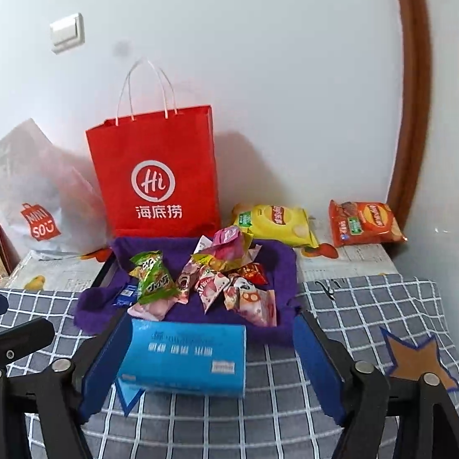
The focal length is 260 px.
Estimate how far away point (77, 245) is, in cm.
51.4
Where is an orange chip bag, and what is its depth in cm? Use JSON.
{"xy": [356, 223], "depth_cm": 50.7}
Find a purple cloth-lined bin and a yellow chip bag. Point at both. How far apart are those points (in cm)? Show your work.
Purple cloth-lined bin: at (93, 313), depth ≈ 35.5 cm
Yellow chip bag: at (287, 225), depth ≈ 51.7 cm
Gap in the image plane ≈ 36.9 cm
Depth gap = 51.7 - 35.5 = 16.2 cm
Straight-line distance = sqrt(gap in the image plane^2 + depth gap^2) = sqrt(36.9^2 + 16.2^2) = 40.3 cm
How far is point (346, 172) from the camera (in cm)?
54.9
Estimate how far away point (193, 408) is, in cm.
27.6
